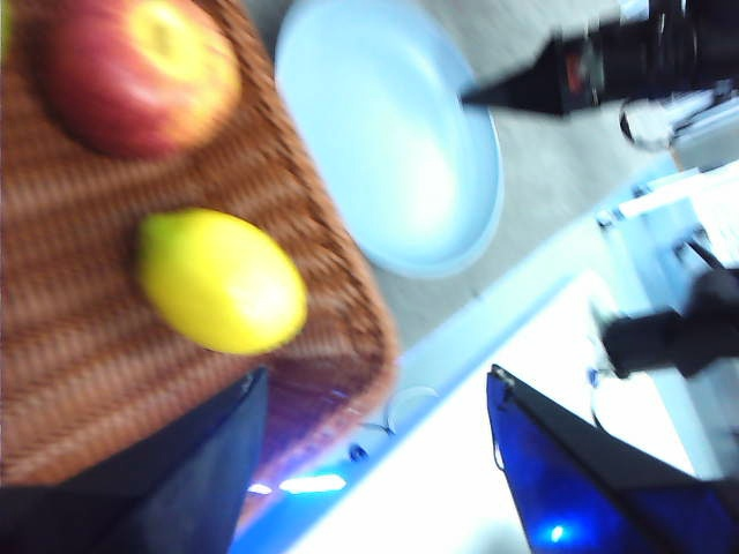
Which way the plate seen at column 373, row 77 moves to reach the red-yellow apple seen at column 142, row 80, left or right in the image: left.
The correct sideways move for the gripper to avoid the lemon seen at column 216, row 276 is to the right.
The depth of the plate seen at column 373, row 77 relative to the lemon, from the camera's perspective: farther.
The answer for where the lemon is vertically in the image relative to the plate seen at column 373, row 77 is down.
Pushing the red-yellow apple to the plate seen at column 373, row 77 moves it, in depth from the camera, farther
Sliding the red-yellow apple over to the lemon would move it in the image in this vertical direction: down.
